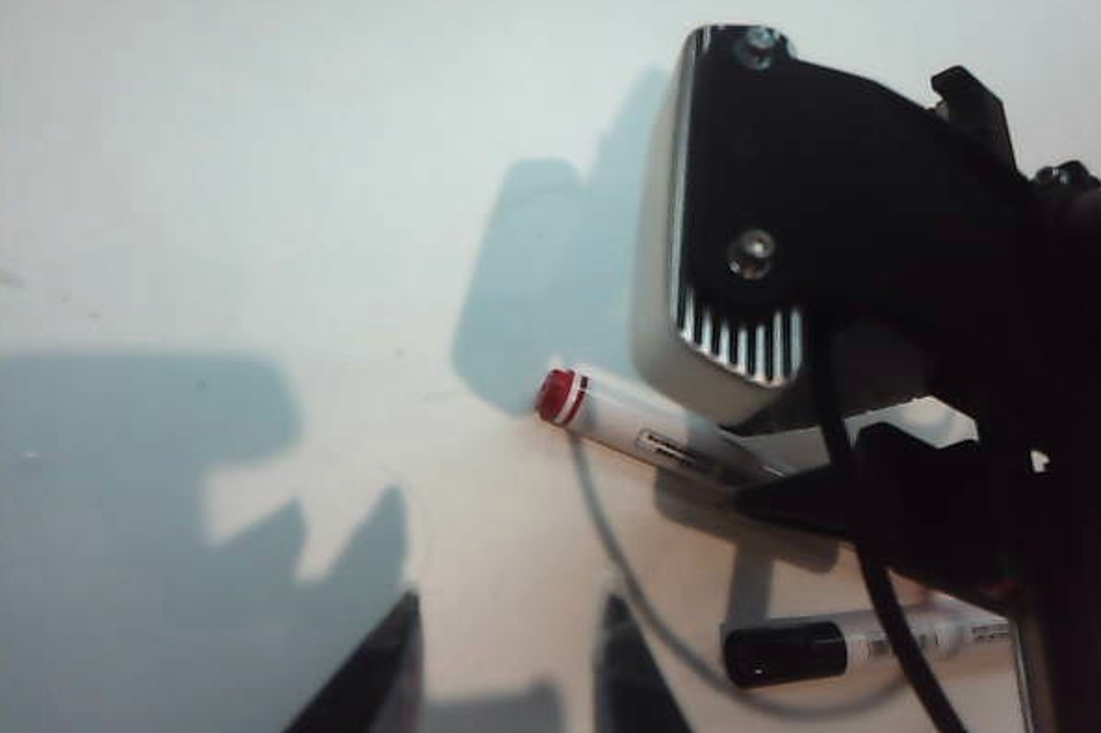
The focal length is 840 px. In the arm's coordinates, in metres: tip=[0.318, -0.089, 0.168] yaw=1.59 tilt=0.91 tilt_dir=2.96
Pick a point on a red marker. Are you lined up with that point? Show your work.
Red marker: pixel (674, 440)
Where the gripper would land if lowered straight down: (418, 620)
Gap right in the image ~ 0.068 m
Gap up in the image ~ 0.051 m
Image right, in the arm's axes = (cos(yaw), sin(yaw)) = (cos(1.59), sin(1.59)) = (-0.019, 1.000)
Image up, in the arm's axes = (-sin(yaw), cos(yaw)) = (-1.000, -0.019)
Move = gap right * image right + gap up * image up = 0.068 * (-0.019, 1.000) + 0.051 * (-1.000, -0.019) = (-0.052, 0.067) m
Goal = tip + move = (0.318, -0.089) + (-0.052, 0.067) = (0.266, -0.022) m
Distance to move = sqrt((-0.052)**2 + 0.067**2) = 0.085 m
Lined up (within 0.02 m)? 0.085 >= 0.02, so no
